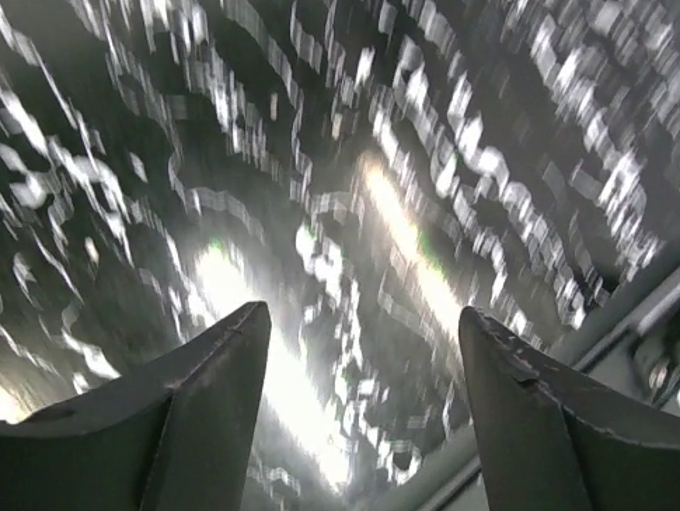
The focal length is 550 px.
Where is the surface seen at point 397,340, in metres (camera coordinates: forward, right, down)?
(0.419, 0.044, 0.065)

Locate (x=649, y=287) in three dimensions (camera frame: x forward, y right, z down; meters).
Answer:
(0.527, 0.310, 0.032)

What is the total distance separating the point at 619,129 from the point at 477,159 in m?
0.179

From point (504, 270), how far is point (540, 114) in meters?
0.149

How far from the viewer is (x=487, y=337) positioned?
0.118m

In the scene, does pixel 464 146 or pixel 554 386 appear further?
pixel 464 146

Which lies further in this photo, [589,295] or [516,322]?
[589,295]

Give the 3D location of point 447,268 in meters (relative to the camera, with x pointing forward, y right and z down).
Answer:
(0.439, 0.088, 0.011)

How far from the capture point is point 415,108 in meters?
0.436

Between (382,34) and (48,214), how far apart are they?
0.894 feet

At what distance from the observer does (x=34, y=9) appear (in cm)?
33.9

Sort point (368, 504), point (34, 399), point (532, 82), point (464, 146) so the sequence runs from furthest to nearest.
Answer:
1. point (532, 82)
2. point (464, 146)
3. point (368, 504)
4. point (34, 399)

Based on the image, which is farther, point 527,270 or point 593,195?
point 593,195

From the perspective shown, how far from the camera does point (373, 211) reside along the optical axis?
41.7cm

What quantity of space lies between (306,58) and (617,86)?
0.326 meters

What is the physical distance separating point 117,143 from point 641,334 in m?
0.486

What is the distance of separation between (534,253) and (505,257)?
0.108 ft

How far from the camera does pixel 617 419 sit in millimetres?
73

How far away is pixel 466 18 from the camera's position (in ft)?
1.508

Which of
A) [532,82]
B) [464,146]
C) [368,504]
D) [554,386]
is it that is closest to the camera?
[554,386]

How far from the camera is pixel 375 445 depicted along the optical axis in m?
0.407

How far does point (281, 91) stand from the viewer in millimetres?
394

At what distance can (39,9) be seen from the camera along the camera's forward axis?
13.39 inches
